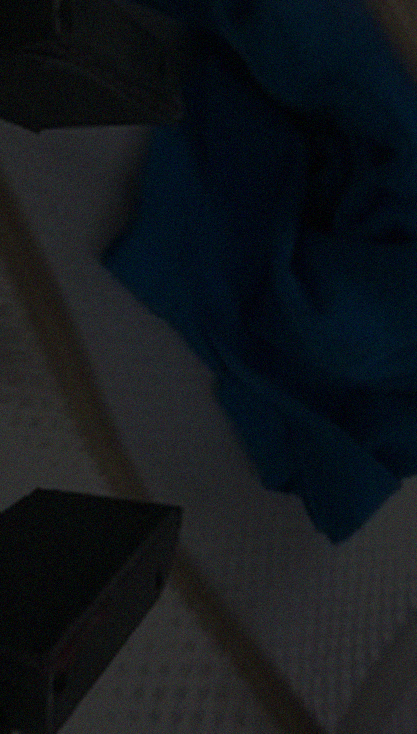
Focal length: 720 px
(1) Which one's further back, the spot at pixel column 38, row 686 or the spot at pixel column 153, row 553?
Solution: The spot at pixel column 153, row 553
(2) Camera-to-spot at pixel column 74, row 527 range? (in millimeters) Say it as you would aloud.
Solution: One hundred one millimetres
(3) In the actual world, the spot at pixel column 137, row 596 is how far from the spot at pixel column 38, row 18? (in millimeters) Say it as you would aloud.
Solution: Seventy-one millimetres
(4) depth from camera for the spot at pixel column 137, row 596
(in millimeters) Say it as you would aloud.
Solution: Ninety-eight millimetres
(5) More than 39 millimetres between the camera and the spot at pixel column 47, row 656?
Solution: Yes
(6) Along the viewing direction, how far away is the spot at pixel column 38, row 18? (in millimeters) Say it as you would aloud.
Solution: Sixty millimetres
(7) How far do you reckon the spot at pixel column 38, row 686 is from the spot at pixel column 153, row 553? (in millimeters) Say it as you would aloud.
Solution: Twenty-six millimetres
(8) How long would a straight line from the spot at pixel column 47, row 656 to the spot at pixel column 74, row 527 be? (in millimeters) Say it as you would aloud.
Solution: Twenty-five millimetres
